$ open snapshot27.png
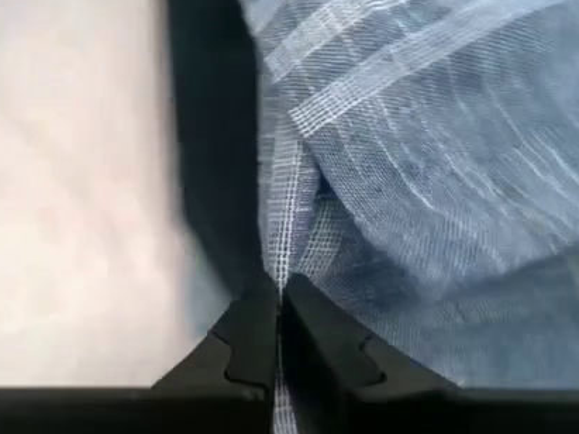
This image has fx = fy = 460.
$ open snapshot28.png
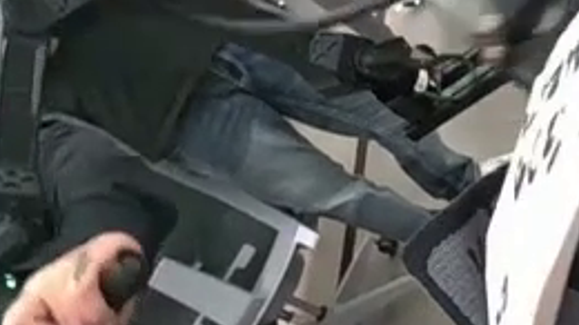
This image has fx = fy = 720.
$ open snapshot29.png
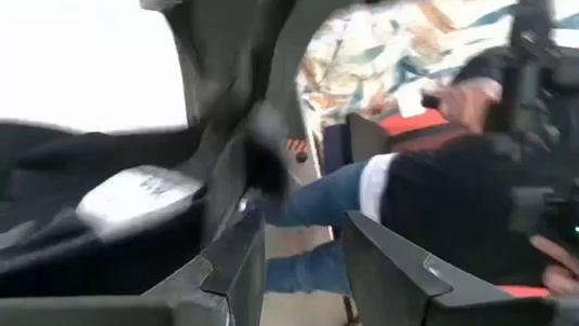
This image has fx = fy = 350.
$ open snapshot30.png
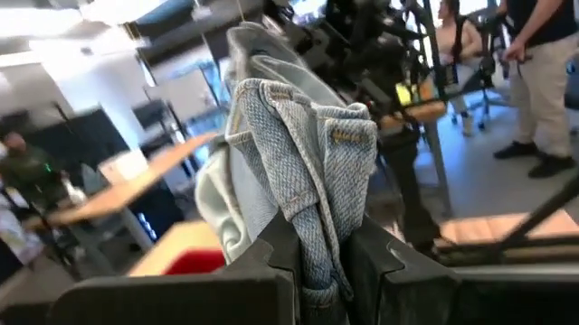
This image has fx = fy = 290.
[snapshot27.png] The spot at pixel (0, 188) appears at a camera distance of 24.6 centimeters.
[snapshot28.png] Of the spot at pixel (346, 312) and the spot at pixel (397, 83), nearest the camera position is the spot at pixel (397, 83).
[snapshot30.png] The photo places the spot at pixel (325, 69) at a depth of 29.1 centimeters.
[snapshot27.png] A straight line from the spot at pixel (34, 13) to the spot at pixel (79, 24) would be 3.3 centimeters long.
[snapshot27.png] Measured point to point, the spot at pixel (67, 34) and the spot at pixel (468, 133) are 26.4 centimeters apart.
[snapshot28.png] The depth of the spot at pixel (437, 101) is 84.9 centimeters.
